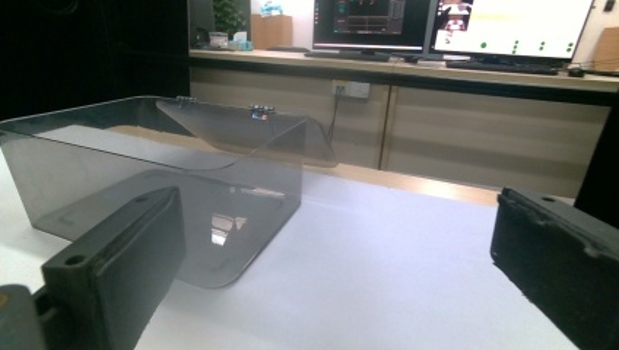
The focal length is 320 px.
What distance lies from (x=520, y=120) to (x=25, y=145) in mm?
1513

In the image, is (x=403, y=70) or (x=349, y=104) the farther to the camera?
(x=349, y=104)

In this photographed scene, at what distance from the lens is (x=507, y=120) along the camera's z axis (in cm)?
130.0

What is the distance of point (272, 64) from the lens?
1188 mm

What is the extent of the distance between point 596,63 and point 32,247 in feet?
6.37

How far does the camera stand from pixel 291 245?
28.9cm

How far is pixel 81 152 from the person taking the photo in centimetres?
23.0

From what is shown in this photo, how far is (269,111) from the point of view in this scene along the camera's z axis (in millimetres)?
353

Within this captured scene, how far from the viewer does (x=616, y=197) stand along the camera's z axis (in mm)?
973

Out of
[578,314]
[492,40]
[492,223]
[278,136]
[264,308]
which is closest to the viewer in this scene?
[578,314]

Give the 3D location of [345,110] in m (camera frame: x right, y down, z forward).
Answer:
(0.175, -0.308, 1.496)

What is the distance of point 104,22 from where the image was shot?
1.30m

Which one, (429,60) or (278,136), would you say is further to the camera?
(429,60)

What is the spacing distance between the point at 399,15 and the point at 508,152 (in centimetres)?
84.6

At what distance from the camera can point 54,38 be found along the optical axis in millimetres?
1275

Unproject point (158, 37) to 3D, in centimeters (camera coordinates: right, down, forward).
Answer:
(-62.7, -57.9, 131.7)

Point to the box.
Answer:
(156, 181)

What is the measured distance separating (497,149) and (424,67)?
0.47 meters
